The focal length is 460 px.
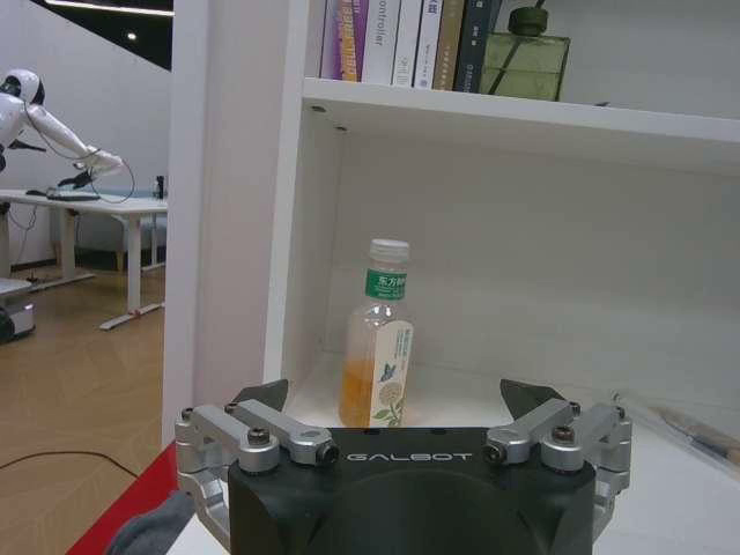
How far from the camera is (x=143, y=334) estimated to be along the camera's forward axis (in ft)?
8.96

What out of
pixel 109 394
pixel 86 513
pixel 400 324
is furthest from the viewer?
pixel 109 394

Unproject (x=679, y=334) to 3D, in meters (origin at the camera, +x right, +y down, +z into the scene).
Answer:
(0.444, 0.075, 0.647)

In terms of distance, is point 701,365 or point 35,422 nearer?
point 701,365

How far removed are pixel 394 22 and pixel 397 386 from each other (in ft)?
1.19

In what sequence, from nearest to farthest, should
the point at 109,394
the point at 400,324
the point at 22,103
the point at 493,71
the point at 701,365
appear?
1. the point at 400,324
2. the point at 493,71
3. the point at 701,365
4. the point at 109,394
5. the point at 22,103

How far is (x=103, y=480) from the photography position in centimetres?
145.4

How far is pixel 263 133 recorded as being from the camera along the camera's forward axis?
66.8 cm

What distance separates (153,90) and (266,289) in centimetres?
516.9

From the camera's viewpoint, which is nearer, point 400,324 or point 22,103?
point 400,324

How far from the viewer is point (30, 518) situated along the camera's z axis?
1278 millimetres

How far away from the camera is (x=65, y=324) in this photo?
8.996ft

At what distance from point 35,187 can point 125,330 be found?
1894 mm

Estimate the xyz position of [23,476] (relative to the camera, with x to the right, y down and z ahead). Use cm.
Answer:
(-110.1, 61.6, 143.4)

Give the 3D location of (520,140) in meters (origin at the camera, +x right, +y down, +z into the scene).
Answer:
(0.169, -0.160, 0.510)

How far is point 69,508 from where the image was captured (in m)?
1.33

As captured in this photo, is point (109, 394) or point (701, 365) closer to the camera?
point (701, 365)

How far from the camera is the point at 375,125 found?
1.732 ft

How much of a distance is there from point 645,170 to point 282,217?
1.631 feet

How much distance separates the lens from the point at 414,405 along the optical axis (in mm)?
563

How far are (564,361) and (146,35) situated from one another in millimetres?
4914

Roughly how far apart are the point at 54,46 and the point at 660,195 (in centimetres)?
480.1

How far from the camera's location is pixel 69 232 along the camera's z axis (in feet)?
11.61
